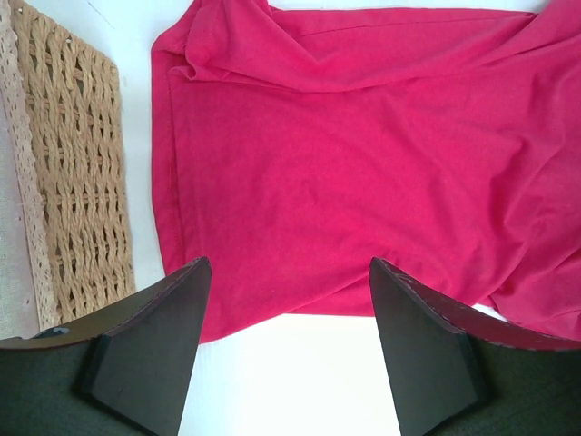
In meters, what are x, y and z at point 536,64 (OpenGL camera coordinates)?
(0.248, 0.161, -0.357)

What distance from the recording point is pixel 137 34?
13.29 inches

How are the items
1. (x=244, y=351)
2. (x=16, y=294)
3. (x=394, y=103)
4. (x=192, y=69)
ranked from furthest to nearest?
(x=244, y=351)
(x=394, y=103)
(x=192, y=69)
(x=16, y=294)

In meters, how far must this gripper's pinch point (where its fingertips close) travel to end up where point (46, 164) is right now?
0.19

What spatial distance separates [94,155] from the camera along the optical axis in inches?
11.49

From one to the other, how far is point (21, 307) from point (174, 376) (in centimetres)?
14.4

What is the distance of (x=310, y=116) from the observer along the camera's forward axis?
0.35 meters

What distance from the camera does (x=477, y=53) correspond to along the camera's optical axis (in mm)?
346

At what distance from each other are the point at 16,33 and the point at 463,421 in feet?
0.94

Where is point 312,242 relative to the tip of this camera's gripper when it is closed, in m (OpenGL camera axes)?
(0.023, -0.003, -0.217)

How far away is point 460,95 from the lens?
1.174 ft

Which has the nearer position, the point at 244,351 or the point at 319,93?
the point at 319,93

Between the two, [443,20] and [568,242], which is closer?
[443,20]

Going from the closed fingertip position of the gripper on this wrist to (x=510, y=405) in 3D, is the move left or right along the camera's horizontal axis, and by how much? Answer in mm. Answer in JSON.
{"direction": "right", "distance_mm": 37}

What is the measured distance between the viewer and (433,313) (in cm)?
8.7

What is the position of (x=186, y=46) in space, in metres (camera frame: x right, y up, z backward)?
(-0.096, 0.161, -0.321)

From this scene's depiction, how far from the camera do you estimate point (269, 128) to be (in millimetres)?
353

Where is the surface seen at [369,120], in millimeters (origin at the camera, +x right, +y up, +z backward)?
(78, 104, -356)

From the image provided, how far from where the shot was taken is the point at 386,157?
1.189ft

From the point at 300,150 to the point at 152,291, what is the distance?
0.27 m

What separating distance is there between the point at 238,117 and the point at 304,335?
0.24 meters

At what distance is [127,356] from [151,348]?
0.042 feet

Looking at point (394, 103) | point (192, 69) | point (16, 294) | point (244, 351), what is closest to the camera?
point (16, 294)

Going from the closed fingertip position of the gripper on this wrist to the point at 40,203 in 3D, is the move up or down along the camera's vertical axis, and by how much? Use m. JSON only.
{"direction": "up", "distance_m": 0.030}

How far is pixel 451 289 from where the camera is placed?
0.37 m

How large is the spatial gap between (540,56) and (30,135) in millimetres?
446

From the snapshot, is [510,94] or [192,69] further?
[510,94]
